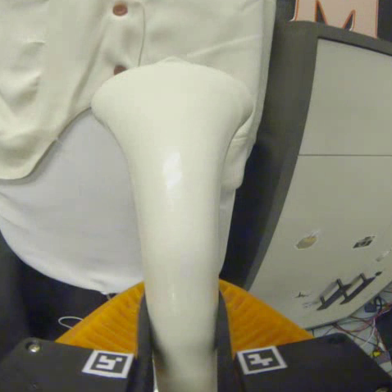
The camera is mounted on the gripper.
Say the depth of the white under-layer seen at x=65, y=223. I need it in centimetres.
32.3 cm
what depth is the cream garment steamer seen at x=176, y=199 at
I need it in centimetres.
11.4 cm
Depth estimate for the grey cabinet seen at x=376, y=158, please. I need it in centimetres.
29.2 cm
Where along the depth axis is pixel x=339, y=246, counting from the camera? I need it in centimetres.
42.8 cm
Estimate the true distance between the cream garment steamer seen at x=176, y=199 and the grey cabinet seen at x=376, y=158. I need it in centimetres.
30.9 cm
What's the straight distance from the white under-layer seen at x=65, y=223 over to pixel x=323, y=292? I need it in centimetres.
60.1 cm
